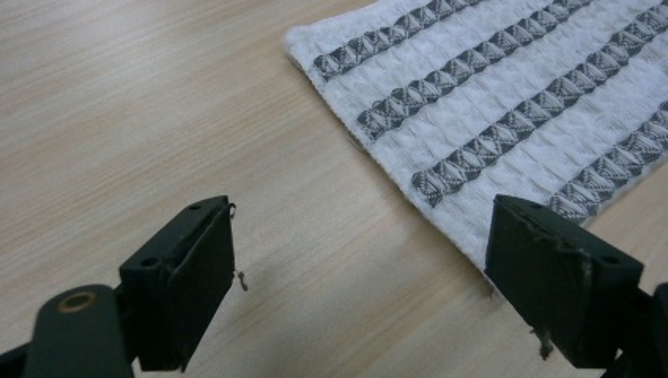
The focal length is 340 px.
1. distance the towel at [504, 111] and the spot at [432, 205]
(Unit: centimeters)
Somewhere around 5.9 centimeters.
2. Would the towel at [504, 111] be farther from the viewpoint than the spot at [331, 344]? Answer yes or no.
yes
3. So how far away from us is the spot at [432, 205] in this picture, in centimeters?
Roughly 12.8 centimeters from the viewpoint.
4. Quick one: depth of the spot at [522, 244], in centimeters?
That's 7.8 centimeters.
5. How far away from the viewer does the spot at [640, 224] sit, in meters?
About 0.128 meters from the camera.
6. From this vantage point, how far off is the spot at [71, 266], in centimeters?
It's 11.4 centimeters away.
